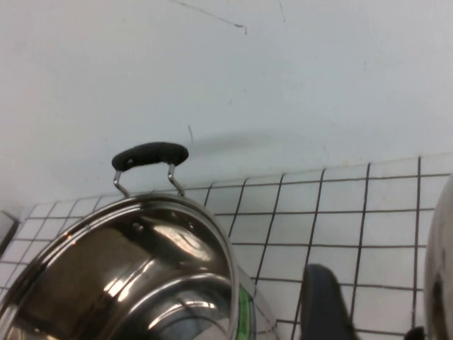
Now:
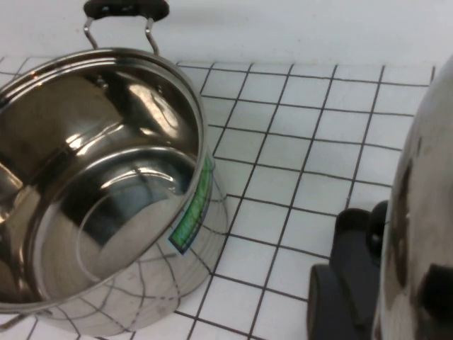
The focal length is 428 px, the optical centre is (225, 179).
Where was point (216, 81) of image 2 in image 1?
[251, 197]
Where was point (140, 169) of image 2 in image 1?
[185, 301]
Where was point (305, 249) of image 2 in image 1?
out of view
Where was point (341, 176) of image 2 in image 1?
[399, 286]
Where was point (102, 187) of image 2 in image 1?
[149, 327]
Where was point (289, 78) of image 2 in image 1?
[323, 184]
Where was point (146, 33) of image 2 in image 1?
[169, 178]
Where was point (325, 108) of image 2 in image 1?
[366, 210]
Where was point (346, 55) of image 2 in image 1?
[377, 152]
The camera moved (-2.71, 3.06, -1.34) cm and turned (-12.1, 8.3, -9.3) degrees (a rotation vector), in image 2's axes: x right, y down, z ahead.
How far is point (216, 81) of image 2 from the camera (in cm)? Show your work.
In image 1: (251, 197)
Lens distortion: small
Without the rotation = (251, 197) rotated by (12.1, -8.3, 9.3) degrees = (193, 105)
Disparity in y = 105 − 81 = 24 px
Pixels from centre = 105 − 179 = -74 px
Depth = (focal length × move down − pixels from centre × move ahead) ÷ disparity = (428 × 3.06 − (-74) × (-1.34)) ÷ 24 = (1309.68 − 99.16) ÷ 24 = 1210.52 ÷ 24 = 50.4 cm
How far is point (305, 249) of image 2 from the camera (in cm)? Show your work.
In image 1: out of view, so can't triangulate
Depth by eye ≈ 37.2 cm
